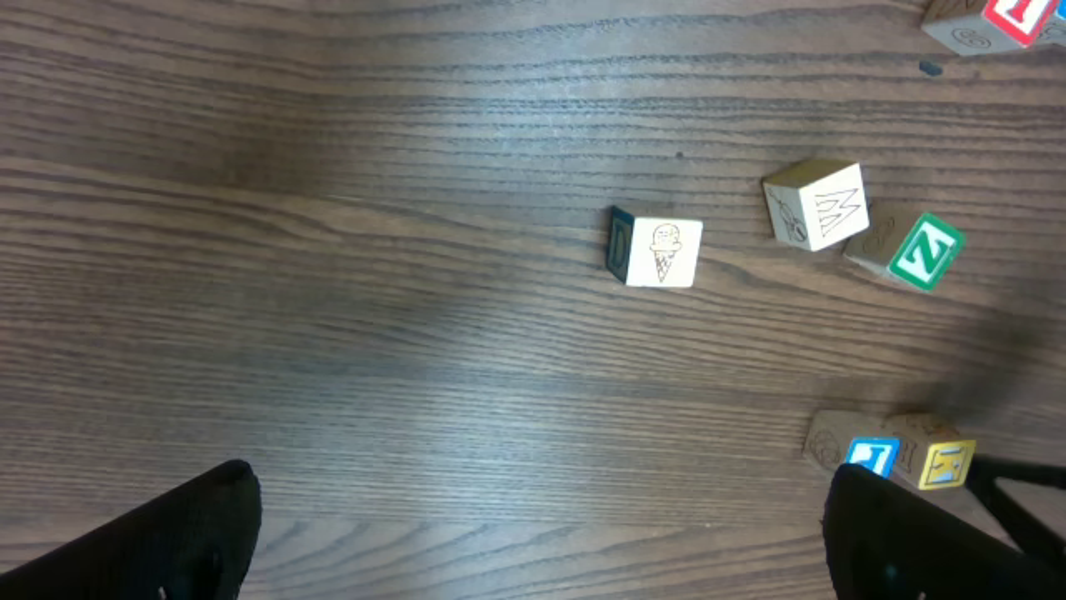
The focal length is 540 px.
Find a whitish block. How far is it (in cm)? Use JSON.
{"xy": [816, 194], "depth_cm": 22.9}
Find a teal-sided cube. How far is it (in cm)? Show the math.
Pixel: (908, 247)
Edges: (889, 276), (922, 214)
Size in pixels = √((922 − 889)² + (276 − 214)²) = 70 px
Actual size ≈ 3.0 cm
Depth = focal length × actual size / size in pixels = 540 × 3.0 / 70 = 23.1 cm
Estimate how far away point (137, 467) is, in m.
0.246
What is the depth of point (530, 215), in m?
0.241
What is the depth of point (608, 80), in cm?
22.8
